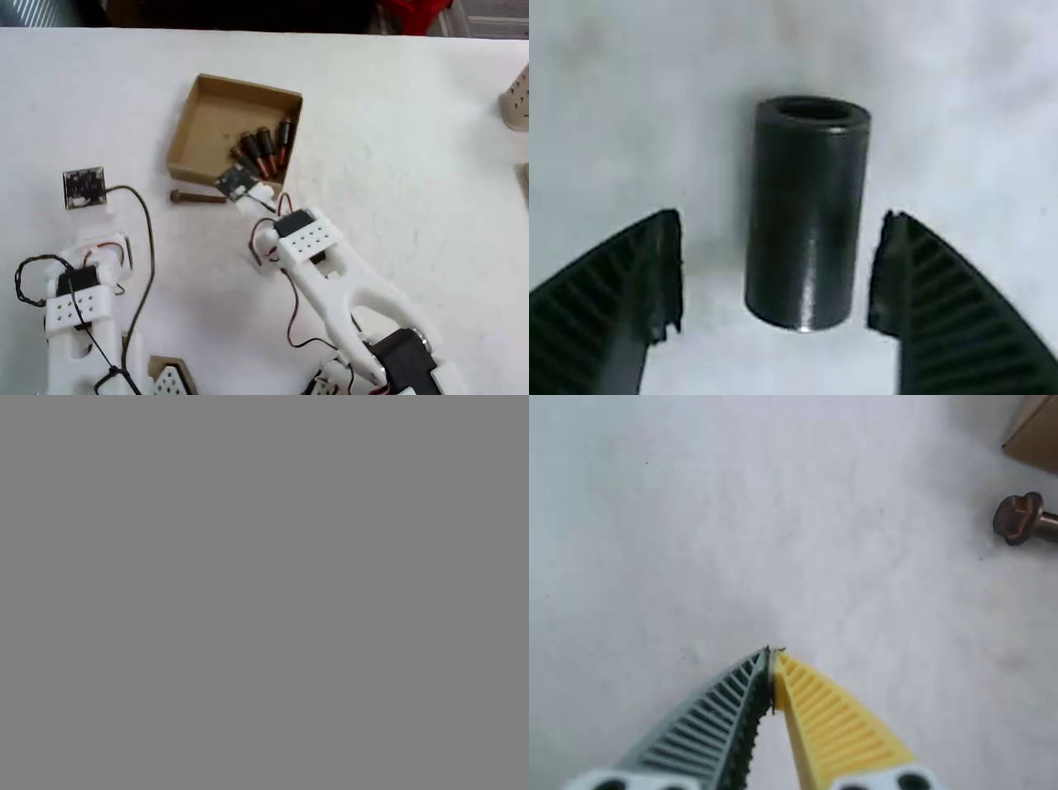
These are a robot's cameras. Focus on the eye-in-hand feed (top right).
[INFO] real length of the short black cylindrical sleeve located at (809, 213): 3.6 cm
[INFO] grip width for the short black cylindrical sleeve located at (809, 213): 1.7 cm
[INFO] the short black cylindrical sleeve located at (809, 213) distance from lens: 12.0 cm
